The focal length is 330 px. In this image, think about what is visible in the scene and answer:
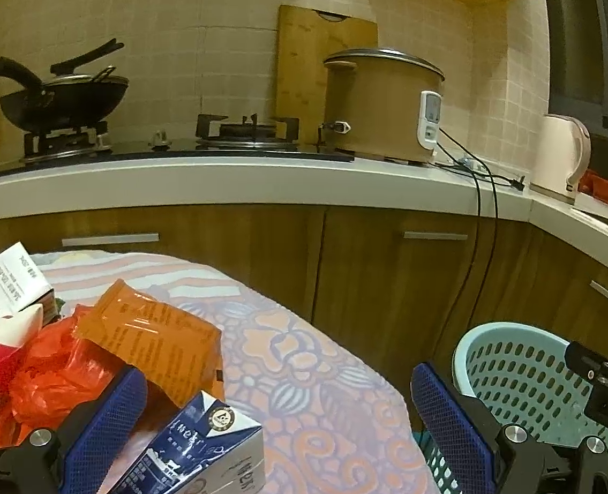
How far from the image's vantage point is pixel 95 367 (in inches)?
5.48

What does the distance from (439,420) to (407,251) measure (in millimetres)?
458

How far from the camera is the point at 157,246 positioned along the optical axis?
0.41 m

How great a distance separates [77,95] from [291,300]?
1.800 feet

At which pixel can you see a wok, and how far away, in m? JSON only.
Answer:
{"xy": [66, 96], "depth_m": 0.442}

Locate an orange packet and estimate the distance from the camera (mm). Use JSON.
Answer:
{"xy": [157, 342], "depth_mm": 168}

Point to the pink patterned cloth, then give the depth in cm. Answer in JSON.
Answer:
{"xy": [324, 455], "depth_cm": 16.4}

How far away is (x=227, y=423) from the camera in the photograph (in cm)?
12.3

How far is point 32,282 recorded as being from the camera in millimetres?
167

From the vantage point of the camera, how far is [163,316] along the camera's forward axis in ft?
0.63

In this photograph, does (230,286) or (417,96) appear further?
(417,96)

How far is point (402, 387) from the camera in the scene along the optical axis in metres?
0.65

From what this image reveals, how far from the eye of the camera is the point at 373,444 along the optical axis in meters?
0.17

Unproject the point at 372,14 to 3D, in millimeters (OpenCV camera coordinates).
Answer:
(237, -766, 869)

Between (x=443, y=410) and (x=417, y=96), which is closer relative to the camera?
(x=443, y=410)

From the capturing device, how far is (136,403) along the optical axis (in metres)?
0.09

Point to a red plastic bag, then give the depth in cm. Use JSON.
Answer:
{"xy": [50, 375], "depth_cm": 12.3}

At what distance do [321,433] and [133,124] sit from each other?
942 mm

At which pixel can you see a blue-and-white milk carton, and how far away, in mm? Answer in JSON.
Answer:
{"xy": [195, 477], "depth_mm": 97}

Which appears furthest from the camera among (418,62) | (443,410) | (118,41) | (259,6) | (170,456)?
(259,6)

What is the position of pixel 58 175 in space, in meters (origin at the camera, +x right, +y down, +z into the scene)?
(-0.305, -0.098, 0.324)

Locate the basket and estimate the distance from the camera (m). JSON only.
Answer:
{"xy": [521, 375], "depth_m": 0.406}

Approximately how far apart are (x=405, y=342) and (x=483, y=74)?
1.03 meters
